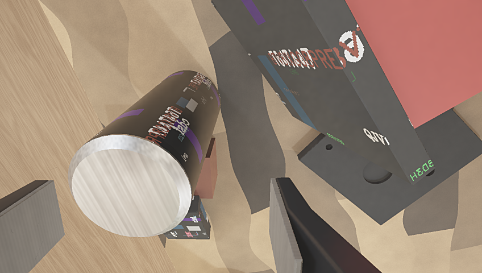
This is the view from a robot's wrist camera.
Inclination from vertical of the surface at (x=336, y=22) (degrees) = 75
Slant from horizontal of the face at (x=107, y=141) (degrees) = 45
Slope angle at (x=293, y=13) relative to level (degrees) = 75
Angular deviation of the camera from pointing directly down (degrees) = 25
